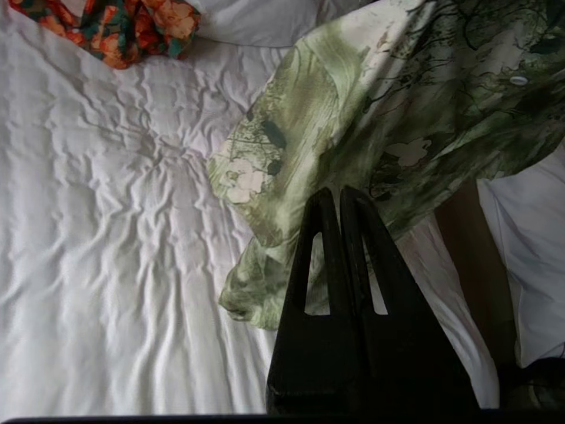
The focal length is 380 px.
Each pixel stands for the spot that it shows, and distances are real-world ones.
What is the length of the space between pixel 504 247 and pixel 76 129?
1463mm

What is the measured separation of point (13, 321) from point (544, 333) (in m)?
1.503

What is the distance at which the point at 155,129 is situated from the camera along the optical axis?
843 millimetres

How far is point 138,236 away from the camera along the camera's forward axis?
720mm

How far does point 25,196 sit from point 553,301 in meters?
1.520

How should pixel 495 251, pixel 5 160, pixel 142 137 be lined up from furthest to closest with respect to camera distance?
pixel 495 251 > pixel 142 137 > pixel 5 160

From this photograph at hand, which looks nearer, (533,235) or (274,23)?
(274,23)

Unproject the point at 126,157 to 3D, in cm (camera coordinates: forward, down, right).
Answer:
(78.6, -11.1, -31.8)

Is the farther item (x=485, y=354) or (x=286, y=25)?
(x=286, y=25)

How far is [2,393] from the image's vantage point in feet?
1.786

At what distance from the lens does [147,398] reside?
59.8 cm

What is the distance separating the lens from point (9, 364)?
56.2 cm

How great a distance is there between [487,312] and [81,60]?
1791 mm

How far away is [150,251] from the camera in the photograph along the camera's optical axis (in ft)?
2.347

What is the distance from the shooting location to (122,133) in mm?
810

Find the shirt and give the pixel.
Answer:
[396, 106]

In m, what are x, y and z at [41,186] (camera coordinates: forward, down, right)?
(0.700, -0.046, -0.434)

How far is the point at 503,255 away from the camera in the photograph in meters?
1.434
